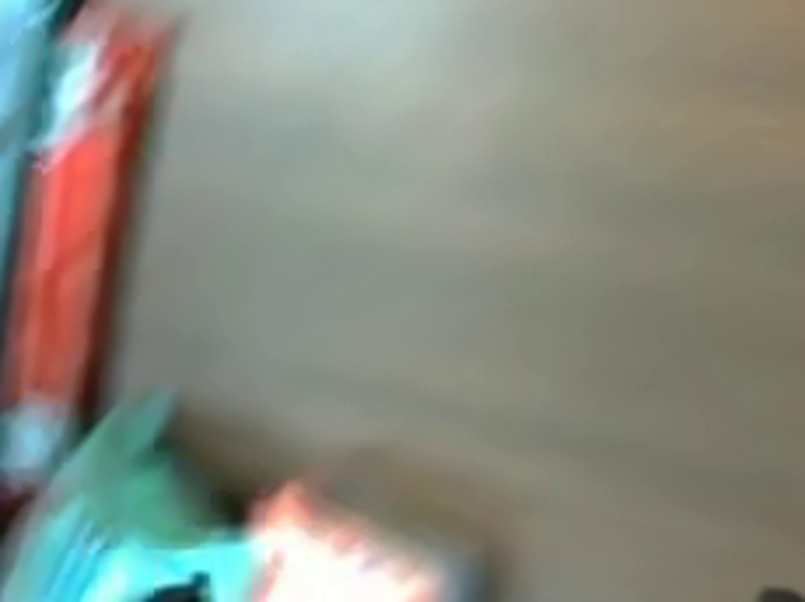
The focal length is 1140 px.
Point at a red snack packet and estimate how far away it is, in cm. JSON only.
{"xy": [113, 47], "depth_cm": 33.2}
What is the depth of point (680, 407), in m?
0.272
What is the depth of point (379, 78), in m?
0.301
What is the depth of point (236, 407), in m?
0.327
